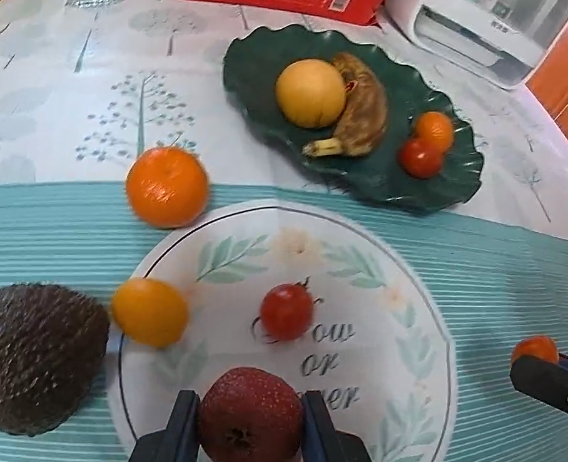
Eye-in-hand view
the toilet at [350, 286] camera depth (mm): Not in view.
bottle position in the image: Not in this picture.
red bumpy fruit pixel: [249, 422]
